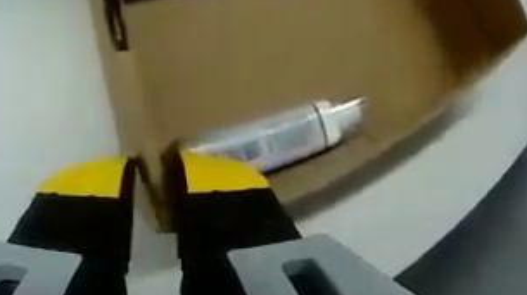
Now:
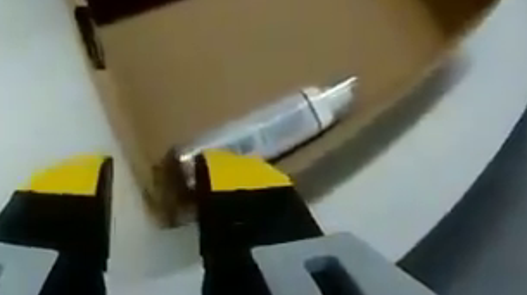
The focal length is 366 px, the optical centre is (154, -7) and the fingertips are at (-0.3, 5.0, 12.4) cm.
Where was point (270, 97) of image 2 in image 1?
[283, 104]
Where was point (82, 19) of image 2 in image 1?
out of view
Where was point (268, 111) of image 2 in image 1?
[279, 118]
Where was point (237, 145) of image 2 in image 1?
[242, 149]
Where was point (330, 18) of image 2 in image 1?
[349, 34]
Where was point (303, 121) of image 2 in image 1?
[310, 134]
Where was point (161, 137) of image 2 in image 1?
[169, 129]
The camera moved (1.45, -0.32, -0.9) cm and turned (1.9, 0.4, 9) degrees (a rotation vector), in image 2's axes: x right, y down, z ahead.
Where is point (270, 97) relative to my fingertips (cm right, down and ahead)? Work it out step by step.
Same point in image 1: (283, 104)
Lens distortion: too large to triangulate
Estimated depth ~ 21.2 cm
Right of the camera ~ 7.2 cm
Down from the camera ~ 6.4 cm
Offset = (right, down, depth) - fingertips = (7.2, 6.4, 21.2) - (-0.3, 5.0, 12.4) = (7.5, 1.4, 8.8) cm
Between the fingers? no
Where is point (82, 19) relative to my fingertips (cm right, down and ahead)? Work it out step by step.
Same point in image 1: out of view, so can't triangulate
Estimated depth ~ 14.6 cm
Right of the camera = (x - centre x) * depth / focal length = (82 - 154) * 14.6 / 366 = -2.9 cm
Down from the camera = (y - centre y) * depth / focal length = (19 - (-7)) * 14.6 / 366 = 1.0 cm
Offset = (right, down, depth) - fingertips = (-2.9, 1.0, 14.6) - (-0.3, 5.0, 12.4) = (-2.6, -4.0, 2.2) cm
Between the fingers? no
